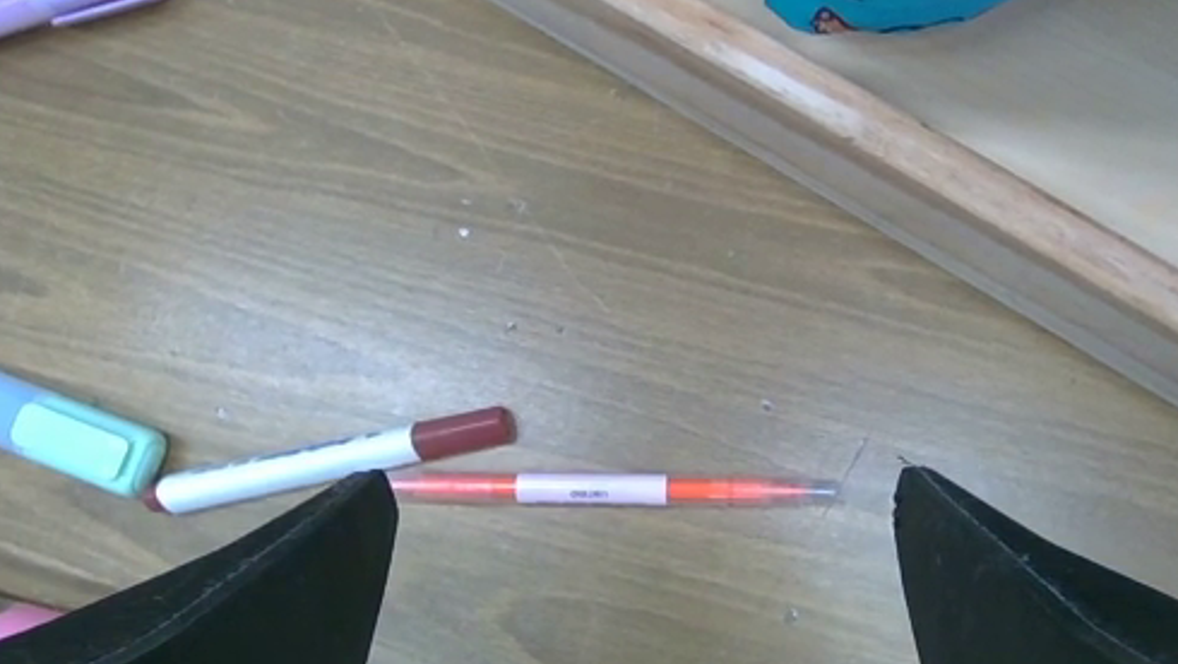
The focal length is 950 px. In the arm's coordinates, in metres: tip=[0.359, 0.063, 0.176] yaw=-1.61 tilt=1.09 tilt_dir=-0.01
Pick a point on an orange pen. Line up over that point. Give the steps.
Orange pen: at (609, 491)
Where the gripper would land: (686, 535)
Error right in the picture ≈ -0.024 m
Error up in the picture ≈ 0.014 m
Picture right, in the arm's axes = (cos(yaw), sin(yaw)) = (cos(-1.61), sin(-1.61)) = (-0.039, -0.999)
Picture up, in the arm's axes = (-sin(yaw), cos(yaw)) = (0.999, -0.039)
Move = error right × picture right + error up × picture up = -0.024 × (-0.039, -0.999) + 0.014 × (0.999, -0.039) = (0.015, 0.023) m
Goal = tip + move = (0.359, 0.063) + (0.015, 0.023) = (0.374, 0.086) m
Length of the move = √(0.015² + 0.023²) = 0.027 m
Lined up to begin with (within 0.02 m)? 0.027 ≥ 0.02, so no
